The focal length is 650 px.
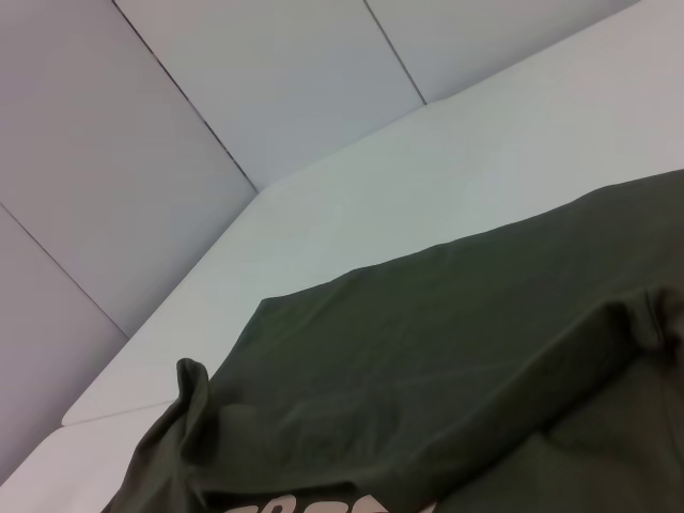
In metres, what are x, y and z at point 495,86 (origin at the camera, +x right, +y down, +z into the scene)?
(0.201, -0.235, 0.887)

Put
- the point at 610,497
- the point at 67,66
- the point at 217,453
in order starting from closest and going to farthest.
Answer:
the point at 610,497, the point at 217,453, the point at 67,66

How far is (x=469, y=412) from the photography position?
0.332 metres

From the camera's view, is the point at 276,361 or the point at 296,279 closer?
the point at 276,361

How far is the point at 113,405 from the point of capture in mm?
771

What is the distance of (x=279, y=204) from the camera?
3.557ft

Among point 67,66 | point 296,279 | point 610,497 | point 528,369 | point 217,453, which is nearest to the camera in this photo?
point 610,497

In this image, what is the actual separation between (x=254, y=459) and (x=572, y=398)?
247 mm

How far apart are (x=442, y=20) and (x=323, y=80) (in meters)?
0.220

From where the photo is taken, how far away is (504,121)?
2.462 feet

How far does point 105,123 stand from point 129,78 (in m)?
0.102

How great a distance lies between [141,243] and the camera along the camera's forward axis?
3.465 ft

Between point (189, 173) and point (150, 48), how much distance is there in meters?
0.225

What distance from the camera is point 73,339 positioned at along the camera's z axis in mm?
939

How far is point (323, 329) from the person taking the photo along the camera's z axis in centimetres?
59.1

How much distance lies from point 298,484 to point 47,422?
1.981ft

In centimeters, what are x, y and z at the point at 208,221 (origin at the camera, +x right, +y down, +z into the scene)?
(-25.0, -6.6, 116.3)

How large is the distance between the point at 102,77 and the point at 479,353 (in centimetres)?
88.7

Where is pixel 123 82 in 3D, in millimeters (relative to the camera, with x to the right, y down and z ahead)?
(-377, -294, 1094)

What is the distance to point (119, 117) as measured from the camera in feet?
3.526

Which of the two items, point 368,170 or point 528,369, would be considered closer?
point 528,369

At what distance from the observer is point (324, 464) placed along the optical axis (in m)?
0.420

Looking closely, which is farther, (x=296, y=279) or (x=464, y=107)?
(x=464, y=107)
